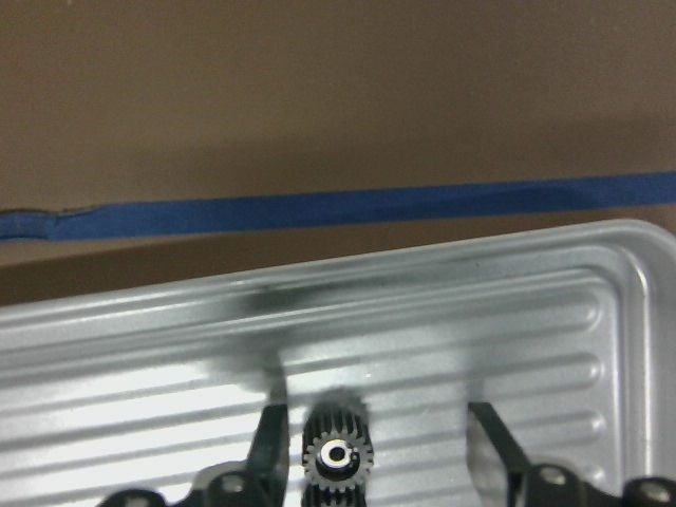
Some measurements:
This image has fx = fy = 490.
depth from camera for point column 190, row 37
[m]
Point column 190, row 37 sits 0.136 m from the camera.

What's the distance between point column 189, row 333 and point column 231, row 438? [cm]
As the crow flies, point column 189, row 333 to point column 231, row 438 is 3.6 cm.

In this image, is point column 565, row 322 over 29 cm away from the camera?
no

